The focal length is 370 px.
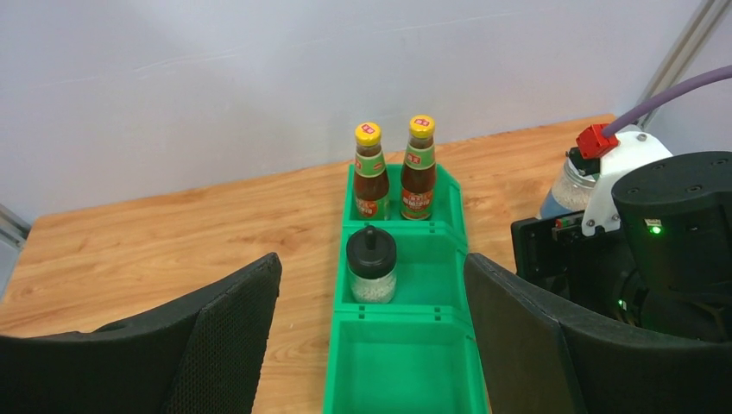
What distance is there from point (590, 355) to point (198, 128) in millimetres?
619

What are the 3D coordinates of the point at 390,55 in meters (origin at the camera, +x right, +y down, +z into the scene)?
(0.027, -0.231, 0.554)

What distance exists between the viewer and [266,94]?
560 mm

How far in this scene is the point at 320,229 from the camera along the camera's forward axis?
1.996ft

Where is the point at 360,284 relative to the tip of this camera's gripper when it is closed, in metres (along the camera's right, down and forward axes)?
(-0.014, 0.073, 0.318)

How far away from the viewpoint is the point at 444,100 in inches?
25.16

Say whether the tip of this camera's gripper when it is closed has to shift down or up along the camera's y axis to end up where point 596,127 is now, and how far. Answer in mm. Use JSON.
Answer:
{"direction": "up", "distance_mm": 77}

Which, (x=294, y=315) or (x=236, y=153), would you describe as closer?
(x=294, y=315)

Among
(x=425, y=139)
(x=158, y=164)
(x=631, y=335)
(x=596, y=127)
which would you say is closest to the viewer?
(x=631, y=335)

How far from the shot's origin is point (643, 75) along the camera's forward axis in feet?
2.275

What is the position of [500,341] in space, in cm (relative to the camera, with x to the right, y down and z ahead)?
(3.8, 3.9, 11.1)

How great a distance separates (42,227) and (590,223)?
0.810 metres

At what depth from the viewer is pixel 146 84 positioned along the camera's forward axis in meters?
0.508

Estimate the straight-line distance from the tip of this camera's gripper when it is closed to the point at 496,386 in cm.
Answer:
6.4

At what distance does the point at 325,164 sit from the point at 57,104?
0.399 meters

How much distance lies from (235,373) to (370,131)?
0.389 m

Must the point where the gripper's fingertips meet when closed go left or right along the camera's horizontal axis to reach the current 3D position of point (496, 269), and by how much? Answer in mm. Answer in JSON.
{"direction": "right", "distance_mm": 42}

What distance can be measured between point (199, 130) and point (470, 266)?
55.8 cm

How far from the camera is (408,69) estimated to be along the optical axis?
57.8cm

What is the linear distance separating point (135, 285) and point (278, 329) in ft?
0.792

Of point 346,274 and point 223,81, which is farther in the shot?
point 223,81

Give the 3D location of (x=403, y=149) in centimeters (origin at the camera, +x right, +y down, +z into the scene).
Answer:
(5.9, -11.6, 70.9)

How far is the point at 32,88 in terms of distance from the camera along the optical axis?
18.90 inches

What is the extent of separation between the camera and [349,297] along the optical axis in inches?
18.80

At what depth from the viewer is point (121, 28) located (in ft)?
1.472

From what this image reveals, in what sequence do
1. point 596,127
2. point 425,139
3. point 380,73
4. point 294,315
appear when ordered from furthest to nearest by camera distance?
point 380,73
point 294,315
point 425,139
point 596,127

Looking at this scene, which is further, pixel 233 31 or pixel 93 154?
pixel 93 154
